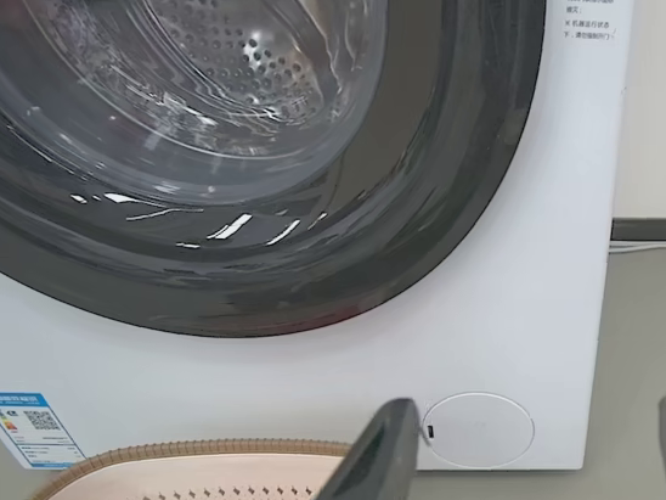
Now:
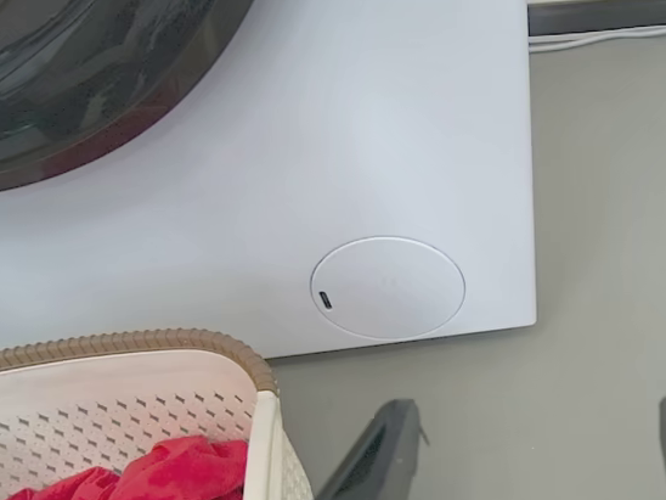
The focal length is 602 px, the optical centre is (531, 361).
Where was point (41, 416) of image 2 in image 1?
[221, 490]
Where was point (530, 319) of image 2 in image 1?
[578, 464]
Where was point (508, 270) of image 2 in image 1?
[569, 424]
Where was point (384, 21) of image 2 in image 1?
[514, 260]
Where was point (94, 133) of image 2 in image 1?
[320, 307]
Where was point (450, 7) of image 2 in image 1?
[556, 256]
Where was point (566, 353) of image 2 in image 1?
[607, 494]
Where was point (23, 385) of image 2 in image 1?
[217, 464]
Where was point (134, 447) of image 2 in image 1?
out of view
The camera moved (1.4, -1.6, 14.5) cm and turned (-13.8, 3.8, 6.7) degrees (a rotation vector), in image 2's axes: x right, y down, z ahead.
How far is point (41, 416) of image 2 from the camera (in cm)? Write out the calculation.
In image 1: (221, 490)
Lens distortion: too large to triangulate
Depth ≈ 38.7 cm
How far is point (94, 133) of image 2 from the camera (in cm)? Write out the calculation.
In image 1: (320, 307)
Lens distortion: too large to triangulate
Depth ≈ 30.7 cm
